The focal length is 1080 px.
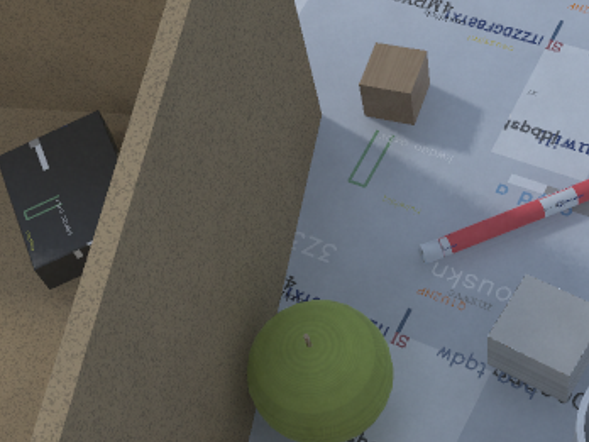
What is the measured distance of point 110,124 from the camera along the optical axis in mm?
678

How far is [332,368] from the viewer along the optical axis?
502 millimetres

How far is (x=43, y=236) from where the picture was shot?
61.1 centimetres

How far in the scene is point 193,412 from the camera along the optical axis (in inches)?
18.35
